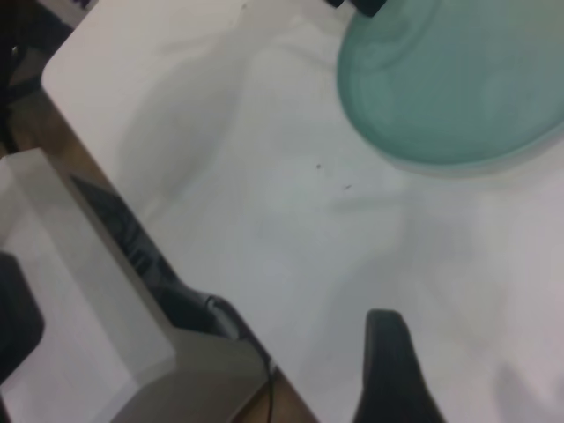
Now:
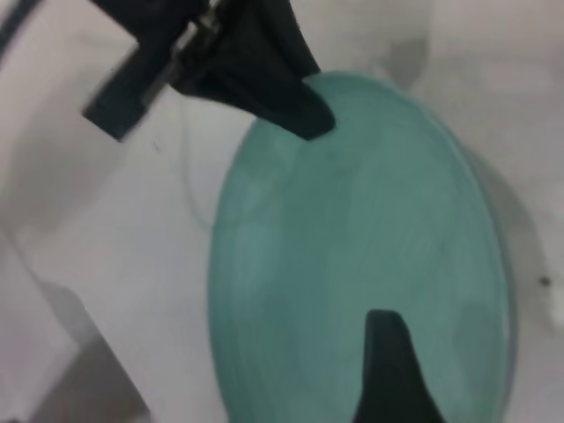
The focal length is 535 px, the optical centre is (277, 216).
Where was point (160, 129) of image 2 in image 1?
[322, 152]
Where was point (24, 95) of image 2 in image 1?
[172, 118]
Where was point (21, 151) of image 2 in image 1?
[168, 167]
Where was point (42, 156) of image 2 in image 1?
[192, 172]
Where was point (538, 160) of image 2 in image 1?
out of view
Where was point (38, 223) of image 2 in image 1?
[186, 232]
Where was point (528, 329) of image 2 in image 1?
out of view
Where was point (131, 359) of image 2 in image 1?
[291, 360]
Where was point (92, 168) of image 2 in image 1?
[248, 184]
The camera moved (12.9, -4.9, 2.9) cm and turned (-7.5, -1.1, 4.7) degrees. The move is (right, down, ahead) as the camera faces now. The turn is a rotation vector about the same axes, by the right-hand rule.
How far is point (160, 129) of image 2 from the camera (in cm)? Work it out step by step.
Same point in image 1: (322, 152)
Lens distortion: small
Without the rotation = (322, 152) rotated by (7.5, 1.1, -4.7) degrees = (325, 75)
Shift in x = 325 - 160 = 165 px
Pixels from centre = 325 - 277 = 48 px
Depth = (focal length * move right - pixels from centre * move ahead) / shift = (535 * 12.9 - 48 * 2.9) / 165 = (6901.5 - 139.2) / 165 = 6762.3 / 165 = 41.0 cm
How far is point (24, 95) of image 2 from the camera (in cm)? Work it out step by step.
Same point in image 1: (172, 118)
Lens distortion: small
Without the rotation = (172, 118) rotated by (7.5, 1.1, -4.7) degrees = (169, 53)
Shift in x = 169 - 24 = 145 px
Pixels from centre = 169 - 277 = -108 px
Depth = (focal length * move right - pixels from centre * move ahead) / shift = (535 * 12.9 - (-108) * 2.9) / 145 = (6901.5 - (-313.2)) / 145 = 7214.7 / 145 = 49.8 cm
